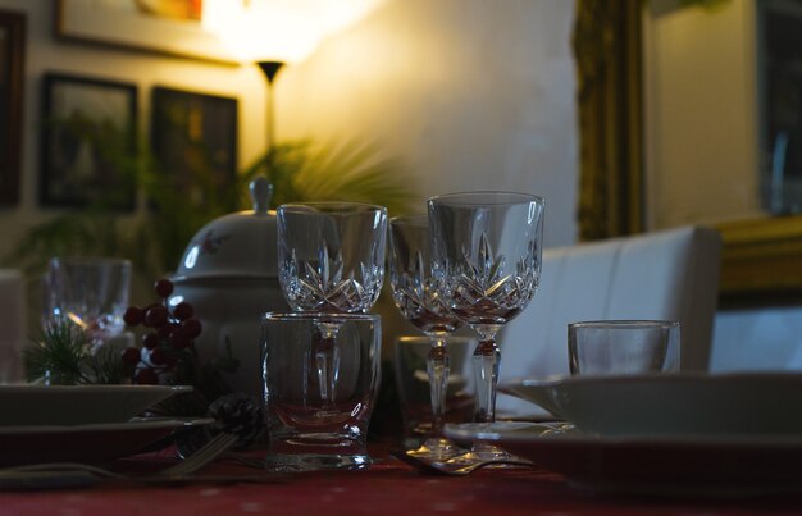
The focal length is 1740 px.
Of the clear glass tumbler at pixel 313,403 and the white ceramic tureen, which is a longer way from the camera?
the white ceramic tureen

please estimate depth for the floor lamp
~4.58 metres

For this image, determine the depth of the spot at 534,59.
~3.65 metres

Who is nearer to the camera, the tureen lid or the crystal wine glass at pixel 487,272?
the crystal wine glass

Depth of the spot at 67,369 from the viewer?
~1.43 metres

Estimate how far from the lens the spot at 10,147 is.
~4.53 metres

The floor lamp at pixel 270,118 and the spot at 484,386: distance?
~3.34 metres

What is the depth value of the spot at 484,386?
~1.30 metres

